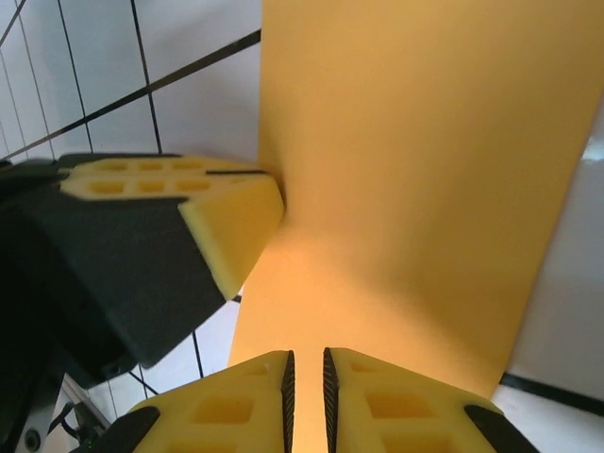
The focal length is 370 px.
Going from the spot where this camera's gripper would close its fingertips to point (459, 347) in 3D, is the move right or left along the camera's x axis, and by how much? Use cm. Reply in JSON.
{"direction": "right", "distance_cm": 4.0}

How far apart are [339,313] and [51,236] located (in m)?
0.086

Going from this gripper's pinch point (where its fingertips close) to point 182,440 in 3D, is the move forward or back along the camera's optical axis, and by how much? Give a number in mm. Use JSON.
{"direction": "back", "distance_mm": 36}

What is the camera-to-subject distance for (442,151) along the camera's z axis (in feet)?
0.296

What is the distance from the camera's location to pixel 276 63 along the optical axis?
0.121 meters

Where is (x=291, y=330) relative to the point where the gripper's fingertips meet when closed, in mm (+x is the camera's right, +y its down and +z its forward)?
(-6, 5, 53)

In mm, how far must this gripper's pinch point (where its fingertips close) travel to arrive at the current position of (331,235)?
44

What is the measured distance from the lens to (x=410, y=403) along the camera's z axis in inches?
2.76

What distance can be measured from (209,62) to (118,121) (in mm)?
99

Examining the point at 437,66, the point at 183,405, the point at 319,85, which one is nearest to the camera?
the point at 183,405

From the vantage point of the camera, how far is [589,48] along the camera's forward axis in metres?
0.067

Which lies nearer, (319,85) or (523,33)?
(523,33)

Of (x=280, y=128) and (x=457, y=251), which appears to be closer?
(x=457, y=251)

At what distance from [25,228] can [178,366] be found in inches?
6.59

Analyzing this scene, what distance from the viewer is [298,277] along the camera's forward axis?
0.136 m

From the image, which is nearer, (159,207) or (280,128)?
(159,207)

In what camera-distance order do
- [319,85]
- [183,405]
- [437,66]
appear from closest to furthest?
[183,405], [437,66], [319,85]

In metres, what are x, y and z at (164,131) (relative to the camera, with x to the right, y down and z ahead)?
(-0.067, -0.048, 0.180)

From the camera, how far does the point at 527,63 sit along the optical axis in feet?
0.244

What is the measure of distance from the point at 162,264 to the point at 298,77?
0.069 meters

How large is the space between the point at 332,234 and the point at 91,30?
0.653 feet

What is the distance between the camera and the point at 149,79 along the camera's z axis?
179 millimetres

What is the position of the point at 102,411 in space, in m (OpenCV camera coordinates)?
(-0.226, 0.205, 0.419)

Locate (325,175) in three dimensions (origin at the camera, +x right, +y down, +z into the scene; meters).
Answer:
(0.007, -0.017, 0.117)

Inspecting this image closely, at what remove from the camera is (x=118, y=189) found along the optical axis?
0.108m

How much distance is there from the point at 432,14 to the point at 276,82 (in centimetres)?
5.4

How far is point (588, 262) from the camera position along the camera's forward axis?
0.245 feet
